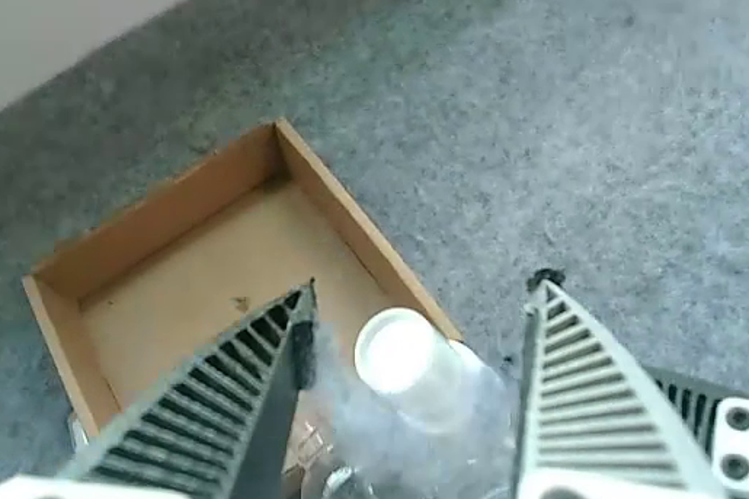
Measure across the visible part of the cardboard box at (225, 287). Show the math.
True size ≈ 15.7 cm
Opposite edges: (54, 359), (374, 226)
Size in the image = sqrt((374 - 54)^2 + (359 - 226)^2) = 347 px
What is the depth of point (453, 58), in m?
0.407
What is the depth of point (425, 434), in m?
0.155
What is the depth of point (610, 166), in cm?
35.4
